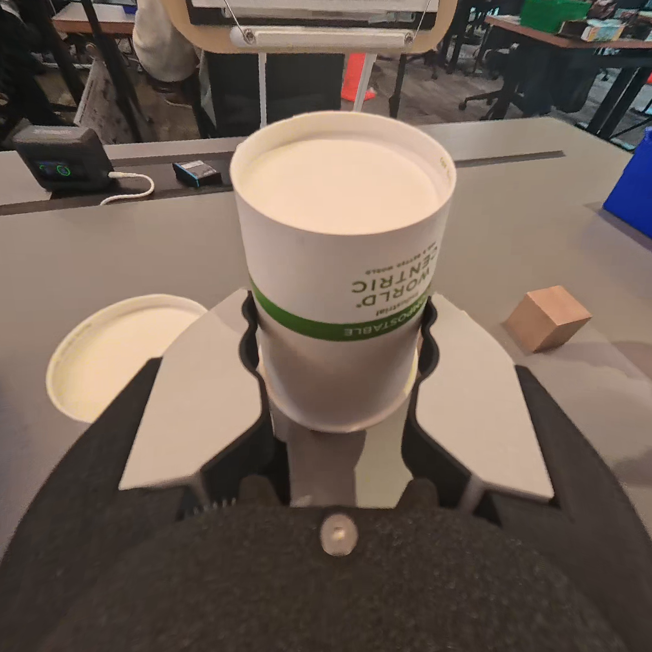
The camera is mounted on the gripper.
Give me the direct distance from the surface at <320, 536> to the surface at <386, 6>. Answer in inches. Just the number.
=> 19.6
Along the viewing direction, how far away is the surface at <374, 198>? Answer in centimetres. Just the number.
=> 8.3
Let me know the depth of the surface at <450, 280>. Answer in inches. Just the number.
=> 13.0
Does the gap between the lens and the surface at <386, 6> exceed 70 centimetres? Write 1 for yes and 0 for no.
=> 0
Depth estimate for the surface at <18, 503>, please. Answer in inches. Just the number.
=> 7.8
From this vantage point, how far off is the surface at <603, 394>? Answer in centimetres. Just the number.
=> 24.9
